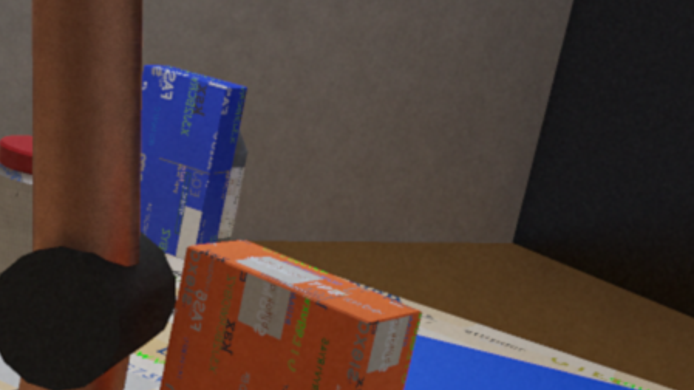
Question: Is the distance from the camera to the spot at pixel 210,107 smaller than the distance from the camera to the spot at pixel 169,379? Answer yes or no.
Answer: no

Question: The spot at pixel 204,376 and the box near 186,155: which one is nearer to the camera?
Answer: the spot at pixel 204,376

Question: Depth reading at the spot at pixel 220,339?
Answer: 47.2 centimetres

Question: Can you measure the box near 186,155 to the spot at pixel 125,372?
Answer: 57.7 centimetres

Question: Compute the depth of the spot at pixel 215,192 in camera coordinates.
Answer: 109.1 centimetres

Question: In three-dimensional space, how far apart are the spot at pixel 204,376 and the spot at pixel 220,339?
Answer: 1.9 centimetres

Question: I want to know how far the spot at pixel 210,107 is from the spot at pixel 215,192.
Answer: 8.3 centimetres

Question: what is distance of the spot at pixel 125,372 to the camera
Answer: 51.7 centimetres

